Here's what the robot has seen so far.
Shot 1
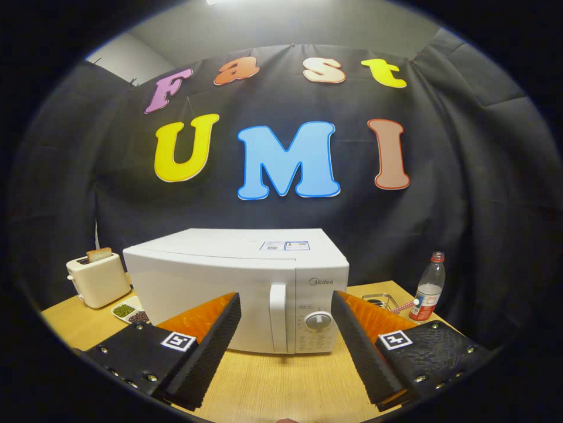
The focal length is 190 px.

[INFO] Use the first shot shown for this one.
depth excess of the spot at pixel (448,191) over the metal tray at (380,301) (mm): 135
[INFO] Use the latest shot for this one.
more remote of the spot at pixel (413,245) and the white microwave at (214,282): spot at pixel (413,245)
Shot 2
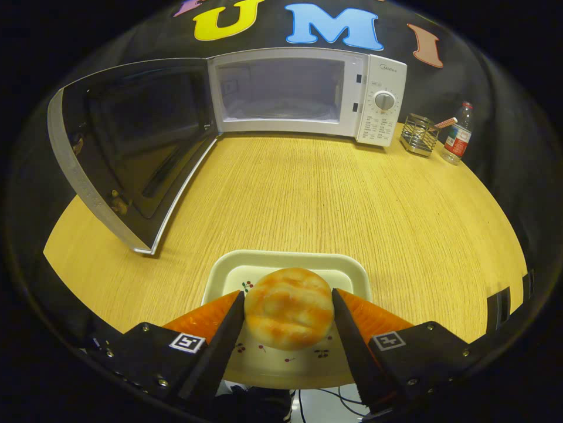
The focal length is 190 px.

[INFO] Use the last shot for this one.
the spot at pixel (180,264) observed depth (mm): 192
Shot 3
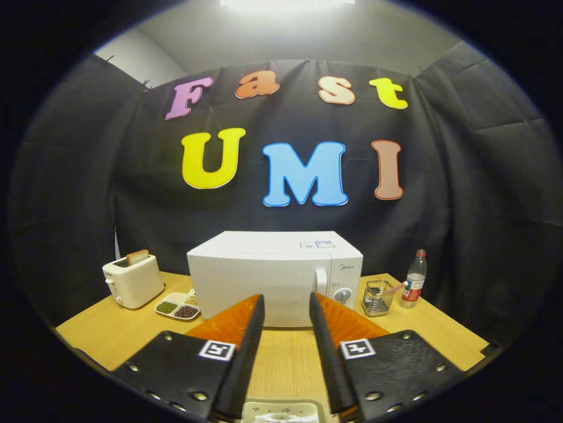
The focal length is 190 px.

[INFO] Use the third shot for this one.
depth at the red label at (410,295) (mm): 416
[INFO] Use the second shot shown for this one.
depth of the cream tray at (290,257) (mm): 170
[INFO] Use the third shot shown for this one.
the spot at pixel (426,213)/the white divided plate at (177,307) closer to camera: white divided plate at (177,307)
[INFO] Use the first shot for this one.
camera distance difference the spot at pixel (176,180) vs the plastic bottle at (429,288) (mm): 394
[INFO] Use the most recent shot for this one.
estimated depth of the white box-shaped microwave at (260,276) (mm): 380
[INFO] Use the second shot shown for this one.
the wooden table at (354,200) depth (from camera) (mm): 246
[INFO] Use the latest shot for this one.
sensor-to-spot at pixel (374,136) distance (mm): 717
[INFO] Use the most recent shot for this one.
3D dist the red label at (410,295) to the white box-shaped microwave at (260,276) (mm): 442
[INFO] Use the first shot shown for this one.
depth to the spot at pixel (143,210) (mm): 653
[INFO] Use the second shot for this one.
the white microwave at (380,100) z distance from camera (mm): 252
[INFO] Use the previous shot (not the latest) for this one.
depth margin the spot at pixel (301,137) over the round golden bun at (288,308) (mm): 282
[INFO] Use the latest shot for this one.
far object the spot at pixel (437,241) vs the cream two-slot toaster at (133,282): spot at pixel (437,241)
